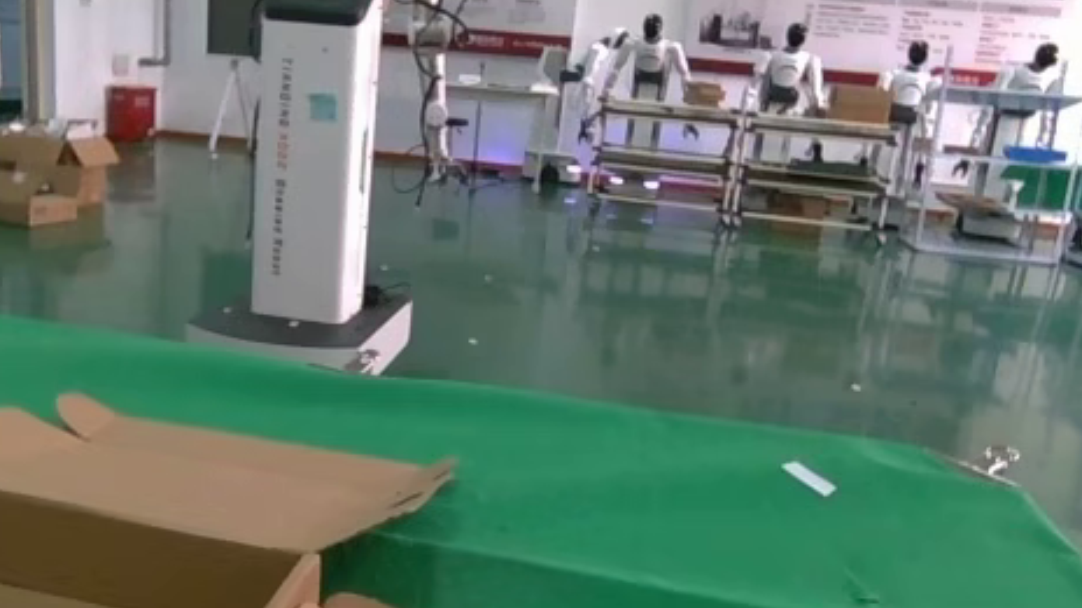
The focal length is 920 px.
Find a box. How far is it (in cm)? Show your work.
Pixel: (856, 105)
Edges: (831, 102), (889, 107)
Size in pixels = sqrt((889 - 831)^2 + (107 - 102)^2) = 58 px
Physical size: about 34.9 cm
Depth = focal length * physical size / size in pixels = 920 * 34.9 / 58 = 553.6 cm
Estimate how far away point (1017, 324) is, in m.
4.235
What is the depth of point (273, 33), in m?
2.397
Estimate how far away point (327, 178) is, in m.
2.477
